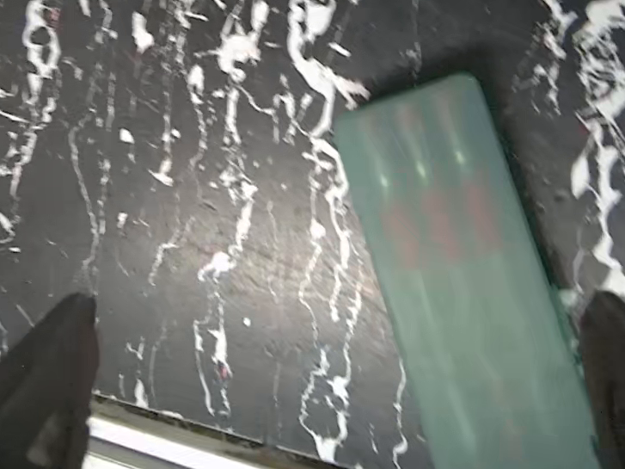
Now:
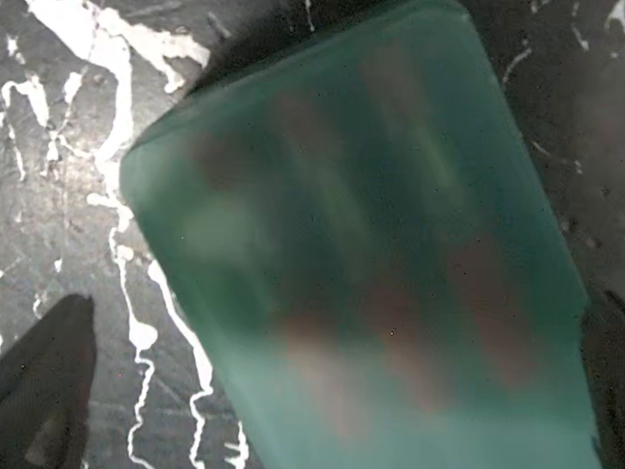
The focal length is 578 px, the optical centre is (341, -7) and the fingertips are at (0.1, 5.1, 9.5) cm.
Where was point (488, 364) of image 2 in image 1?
[476, 236]
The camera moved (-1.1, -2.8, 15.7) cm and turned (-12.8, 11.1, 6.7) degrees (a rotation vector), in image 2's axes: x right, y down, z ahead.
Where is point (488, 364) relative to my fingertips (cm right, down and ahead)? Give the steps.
Match in image 1: (476, 236)
Lens distortion: small
Without the rotation = (476, 236) rotated by (12.8, -11.1, -6.7) degrees = (375, 81)
Shift in y = 81 - 364 = -283 px
Pixels from centre = 81 - (-7) = 88 px
Depth = (focal length * move down - pixels from centre * move ahead) / shift = (578 * (-2.8) - 88 * 15.7) / (-283) = (-1618.4 - 1381.6) / (-283) = -3000 / (-283) = 10.6 cm
Right of the camera ≈ 2.7 cm
Down from the camera ≈ 6.3 cm
From the fingertips = (right, down, depth) - fingertips = (2.7, 6.3, 10.6) - (0.1, 5.1, 9.5) = (2.6, 1.2, 1.1) cm
Is that point where the fingertips would close? maybe
